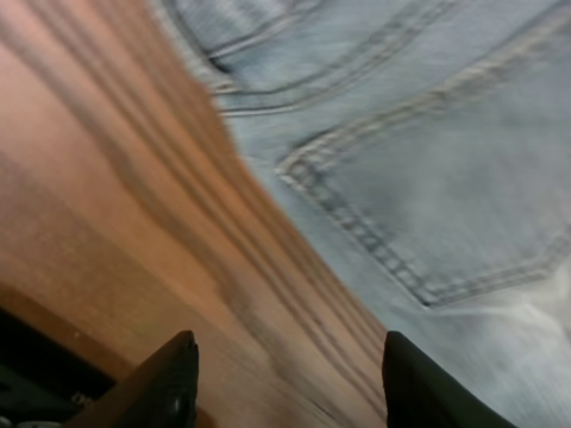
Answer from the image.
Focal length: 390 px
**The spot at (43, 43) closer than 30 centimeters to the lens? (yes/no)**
yes

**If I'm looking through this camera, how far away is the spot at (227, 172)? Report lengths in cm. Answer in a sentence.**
The spot at (227, 172) has a depth from the camera of 17.2 centimeters.

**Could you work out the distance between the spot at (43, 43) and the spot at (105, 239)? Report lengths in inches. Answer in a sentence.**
The vector from the spot at (43, 43) to the spot at (105, 239) has a length of 3.5 inches.

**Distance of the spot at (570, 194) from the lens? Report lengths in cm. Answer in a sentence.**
The spot at (570, 194) appears at a camera distance of 17.6 centimeters.

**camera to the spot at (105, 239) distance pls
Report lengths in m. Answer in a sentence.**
The spot at (105, 239) lies at roughly 0.189 meters from the camera.

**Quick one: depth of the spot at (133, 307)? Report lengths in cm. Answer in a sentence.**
From the lens, the spot at (133, 307) is about 21.2 centimeters away.

